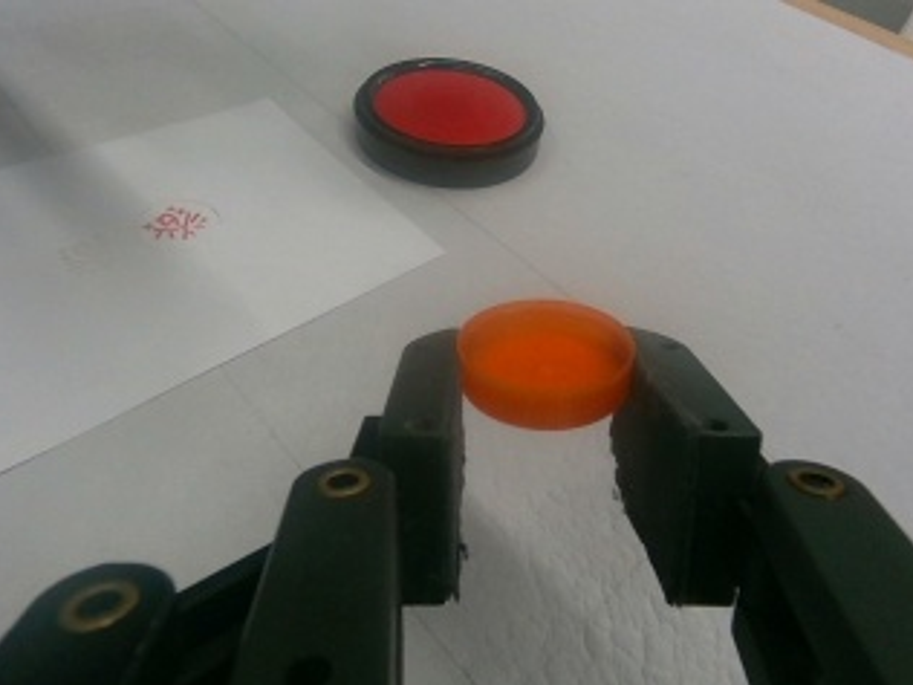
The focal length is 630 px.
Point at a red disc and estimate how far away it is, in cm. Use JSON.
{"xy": [449, 108], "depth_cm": 22.7}
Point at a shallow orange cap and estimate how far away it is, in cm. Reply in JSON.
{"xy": [547, 351], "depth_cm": 8.8}
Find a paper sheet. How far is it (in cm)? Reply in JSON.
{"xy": [91, 270], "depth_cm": 17.2}
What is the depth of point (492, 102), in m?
0.232
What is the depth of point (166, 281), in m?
0.173
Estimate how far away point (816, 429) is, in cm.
16.5
